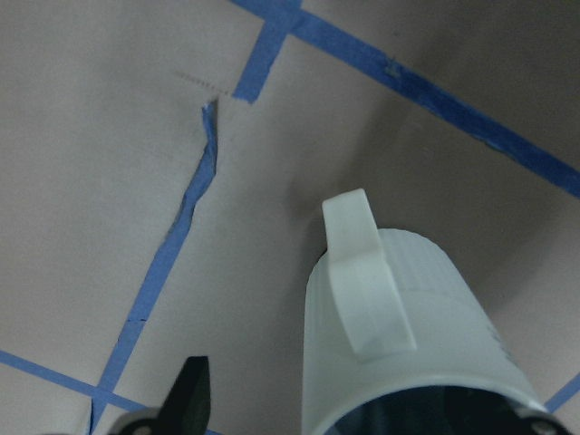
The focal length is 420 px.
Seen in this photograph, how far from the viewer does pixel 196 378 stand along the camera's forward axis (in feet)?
0.428

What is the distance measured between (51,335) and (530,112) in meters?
0.266

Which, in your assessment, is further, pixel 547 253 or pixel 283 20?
pixel 547 253

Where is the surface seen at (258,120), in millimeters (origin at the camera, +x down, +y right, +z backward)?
(-43, -14, -180)

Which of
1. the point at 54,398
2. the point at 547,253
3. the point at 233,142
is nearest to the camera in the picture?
the point at 233,142

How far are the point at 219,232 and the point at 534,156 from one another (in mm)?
147

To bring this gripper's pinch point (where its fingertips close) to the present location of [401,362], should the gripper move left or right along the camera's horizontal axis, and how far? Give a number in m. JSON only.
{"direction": "right", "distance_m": 0.018}

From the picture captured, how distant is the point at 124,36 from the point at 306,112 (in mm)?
79

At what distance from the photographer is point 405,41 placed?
16.5 cm

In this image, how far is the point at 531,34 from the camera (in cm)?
16.3

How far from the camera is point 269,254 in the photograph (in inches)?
8.23

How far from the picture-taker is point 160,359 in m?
0.241

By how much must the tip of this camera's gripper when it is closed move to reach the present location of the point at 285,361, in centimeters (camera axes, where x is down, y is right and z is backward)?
(2.3, -1.7, -8.0)

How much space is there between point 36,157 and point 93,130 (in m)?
0.031

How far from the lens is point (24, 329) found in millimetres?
234

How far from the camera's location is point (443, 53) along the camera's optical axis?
0.167m

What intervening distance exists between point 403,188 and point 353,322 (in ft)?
0.290

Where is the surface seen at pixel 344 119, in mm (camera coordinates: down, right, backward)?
(-43, 22, -179)

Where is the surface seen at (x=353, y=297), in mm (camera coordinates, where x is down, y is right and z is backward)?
(23, 18, -123)

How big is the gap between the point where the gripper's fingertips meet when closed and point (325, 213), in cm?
6.0

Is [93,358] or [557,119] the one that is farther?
[93,358]

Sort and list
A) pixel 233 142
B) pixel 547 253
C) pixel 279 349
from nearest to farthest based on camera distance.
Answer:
pixel 233 142 → pixel 547 253 → pixel 279 349

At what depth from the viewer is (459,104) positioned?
0.175 meters

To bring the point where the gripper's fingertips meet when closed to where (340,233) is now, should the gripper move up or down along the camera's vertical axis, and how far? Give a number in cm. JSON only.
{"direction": "up", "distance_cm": 5.3}

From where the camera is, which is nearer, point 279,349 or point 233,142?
point 233,142

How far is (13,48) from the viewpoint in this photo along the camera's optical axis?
0.556 feet

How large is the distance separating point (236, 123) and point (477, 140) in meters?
0.104
